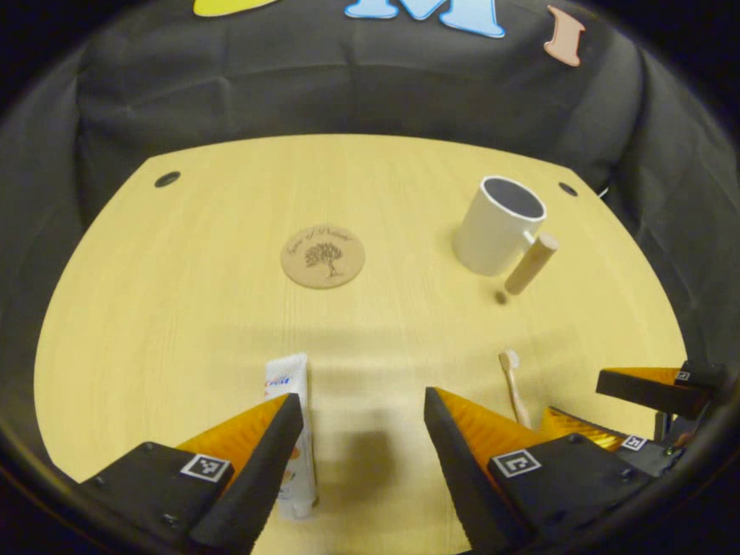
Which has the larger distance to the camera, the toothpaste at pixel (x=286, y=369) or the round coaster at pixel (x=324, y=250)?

the round coaster

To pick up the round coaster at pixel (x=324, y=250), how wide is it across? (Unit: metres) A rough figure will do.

approximately 0.10 m

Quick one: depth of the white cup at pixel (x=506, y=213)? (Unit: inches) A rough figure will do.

approximately 9 in

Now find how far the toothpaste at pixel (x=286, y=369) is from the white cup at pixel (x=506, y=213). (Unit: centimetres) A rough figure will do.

approximately 27 cm

